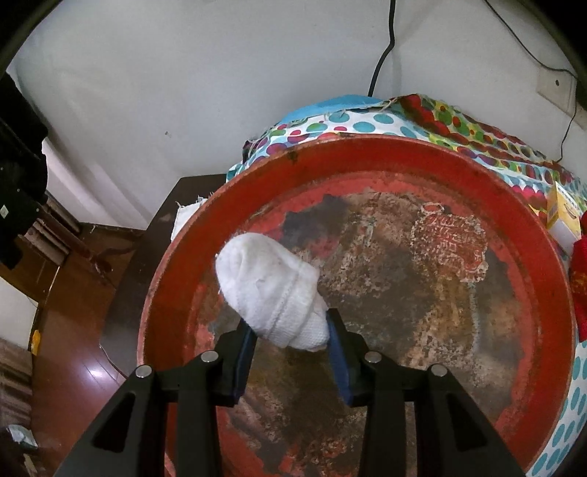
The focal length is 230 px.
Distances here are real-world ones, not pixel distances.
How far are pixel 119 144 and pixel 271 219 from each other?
660 millimetres

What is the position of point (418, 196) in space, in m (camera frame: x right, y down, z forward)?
(0.117, -0.051, 0.176)

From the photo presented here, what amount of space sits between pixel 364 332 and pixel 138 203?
974 millimetres

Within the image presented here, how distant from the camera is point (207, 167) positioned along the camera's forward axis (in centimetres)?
50.3

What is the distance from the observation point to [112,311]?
1.215 feet

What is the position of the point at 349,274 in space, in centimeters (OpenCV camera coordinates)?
(4.2, 1.5, 15.5)

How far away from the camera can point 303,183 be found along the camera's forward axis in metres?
0.202

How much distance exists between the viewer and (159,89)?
31.6cm

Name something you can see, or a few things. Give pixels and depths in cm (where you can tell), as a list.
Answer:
- round red tray [543, 293]
- white sock [272, 290]: 9.8 cm

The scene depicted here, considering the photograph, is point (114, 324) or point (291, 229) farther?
point (114, 324)

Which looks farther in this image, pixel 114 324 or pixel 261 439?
pixel 114 324

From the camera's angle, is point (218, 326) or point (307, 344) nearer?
point (307, 344)

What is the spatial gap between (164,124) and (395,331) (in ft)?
1.875

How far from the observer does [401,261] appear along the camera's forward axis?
0.150 meters

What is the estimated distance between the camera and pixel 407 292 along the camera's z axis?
0.452 ft

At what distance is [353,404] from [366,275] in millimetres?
102

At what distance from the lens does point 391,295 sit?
5.50 inches

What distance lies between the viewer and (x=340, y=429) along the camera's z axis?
0.103 meters
